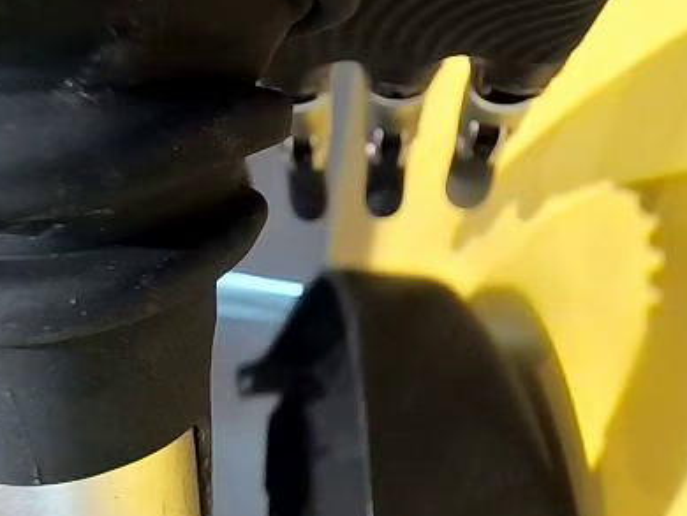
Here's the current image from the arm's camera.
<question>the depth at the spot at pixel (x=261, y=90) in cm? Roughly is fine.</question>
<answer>7 centimeters</answer>
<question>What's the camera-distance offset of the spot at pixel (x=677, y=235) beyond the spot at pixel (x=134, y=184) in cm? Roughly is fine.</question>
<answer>11 centimeters</answer>
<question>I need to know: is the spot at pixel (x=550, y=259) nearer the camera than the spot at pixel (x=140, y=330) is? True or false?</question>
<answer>False</answer>
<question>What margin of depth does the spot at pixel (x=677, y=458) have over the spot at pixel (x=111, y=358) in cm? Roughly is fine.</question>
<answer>8 centimeters</answer>
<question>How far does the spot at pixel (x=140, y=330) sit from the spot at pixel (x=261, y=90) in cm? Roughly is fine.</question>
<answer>4 centimeters</answer>
